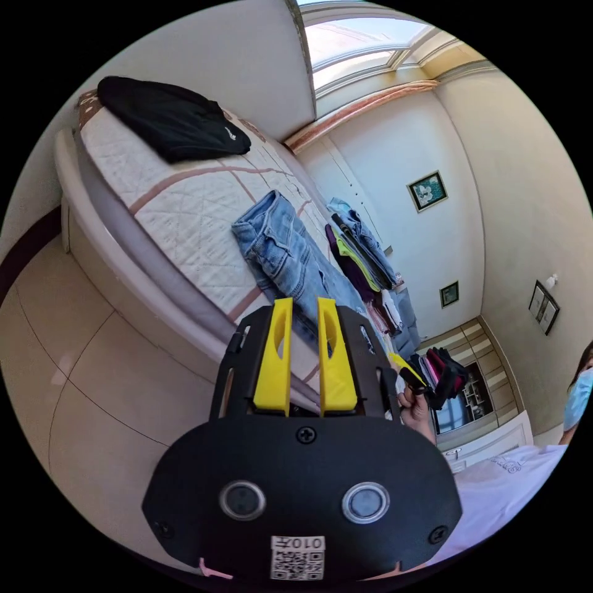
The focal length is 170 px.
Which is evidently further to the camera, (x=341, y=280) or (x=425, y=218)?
(x=425, y=218)

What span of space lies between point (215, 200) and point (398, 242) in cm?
305.4

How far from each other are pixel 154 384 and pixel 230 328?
0.61 meters

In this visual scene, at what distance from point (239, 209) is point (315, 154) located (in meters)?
2.49

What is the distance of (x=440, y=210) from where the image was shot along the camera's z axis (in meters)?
2.05

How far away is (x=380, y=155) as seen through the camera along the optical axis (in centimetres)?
176.4

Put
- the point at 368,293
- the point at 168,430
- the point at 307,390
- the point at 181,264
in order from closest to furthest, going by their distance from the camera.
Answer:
1. the point at 181,264
2. the point at 307,390
3. the point at 168,430
4. the point at 368,293

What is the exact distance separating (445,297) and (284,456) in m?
4.44

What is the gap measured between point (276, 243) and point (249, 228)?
0.05 metres

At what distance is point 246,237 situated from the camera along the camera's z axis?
21.7 cm

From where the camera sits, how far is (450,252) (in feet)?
8.02

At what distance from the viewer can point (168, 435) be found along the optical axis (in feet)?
1.48

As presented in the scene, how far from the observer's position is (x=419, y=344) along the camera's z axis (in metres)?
3.61

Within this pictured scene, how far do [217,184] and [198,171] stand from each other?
0.04 m

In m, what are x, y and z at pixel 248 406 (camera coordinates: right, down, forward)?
(-0.021, 0.042, 0.061)

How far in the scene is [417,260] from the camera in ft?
8.79

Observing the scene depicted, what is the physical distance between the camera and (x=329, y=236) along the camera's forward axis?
32.17 inches

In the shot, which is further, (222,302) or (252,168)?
(252,168)

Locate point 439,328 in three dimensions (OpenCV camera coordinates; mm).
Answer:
(3677, 677, 3651)

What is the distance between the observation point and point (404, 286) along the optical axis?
2987 mm

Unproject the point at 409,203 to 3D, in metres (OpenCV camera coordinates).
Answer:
(1.711, -1.548, 2.122)

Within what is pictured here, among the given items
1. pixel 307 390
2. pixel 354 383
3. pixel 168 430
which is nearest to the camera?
pixel 354 383

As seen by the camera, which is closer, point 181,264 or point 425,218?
point 181,264
